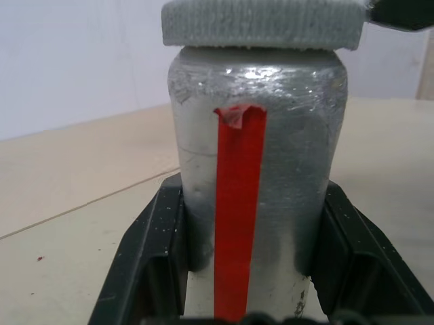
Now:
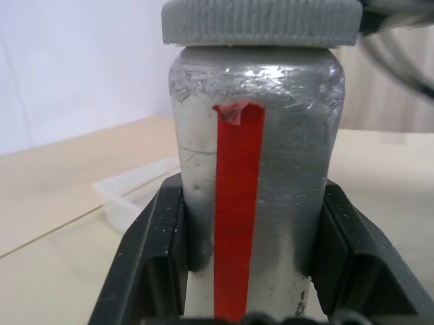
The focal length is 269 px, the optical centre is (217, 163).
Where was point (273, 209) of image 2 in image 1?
moved
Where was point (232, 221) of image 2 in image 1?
moved
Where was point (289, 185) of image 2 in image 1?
moved
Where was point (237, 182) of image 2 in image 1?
moved
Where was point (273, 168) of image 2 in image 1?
moved
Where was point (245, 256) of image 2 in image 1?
moved
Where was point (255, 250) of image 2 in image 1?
moved
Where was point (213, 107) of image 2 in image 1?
moved
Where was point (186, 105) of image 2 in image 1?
moved
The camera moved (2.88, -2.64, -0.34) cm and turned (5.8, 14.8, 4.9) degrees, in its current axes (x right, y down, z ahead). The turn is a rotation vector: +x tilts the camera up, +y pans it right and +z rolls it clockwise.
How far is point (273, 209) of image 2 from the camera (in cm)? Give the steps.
In image 1: it moved, so can't triangulate
Estimated depth ≈ 6.4 cm
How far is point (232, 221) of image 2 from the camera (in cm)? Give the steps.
In image 1: it moved, so can't triangulate
Estimated depth ≈ 6.6 cm
